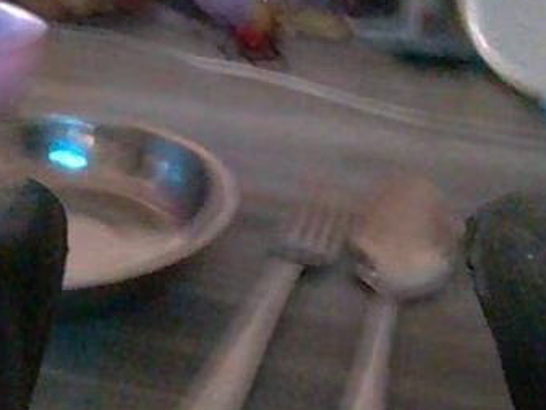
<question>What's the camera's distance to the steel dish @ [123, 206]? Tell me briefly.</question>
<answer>Approximately 0.279 m.</answer>
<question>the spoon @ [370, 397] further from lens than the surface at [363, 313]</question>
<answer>no</answer>
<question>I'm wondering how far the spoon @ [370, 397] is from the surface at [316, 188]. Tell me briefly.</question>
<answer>About 0.138 m, straight-line.</answer>
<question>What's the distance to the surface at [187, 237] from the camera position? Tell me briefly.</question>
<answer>0.257 m or so.</answer>
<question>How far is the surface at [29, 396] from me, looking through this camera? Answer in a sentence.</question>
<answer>Its depth is about 0.082 m.</answer>
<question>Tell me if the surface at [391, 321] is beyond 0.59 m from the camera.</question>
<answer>no</answer>
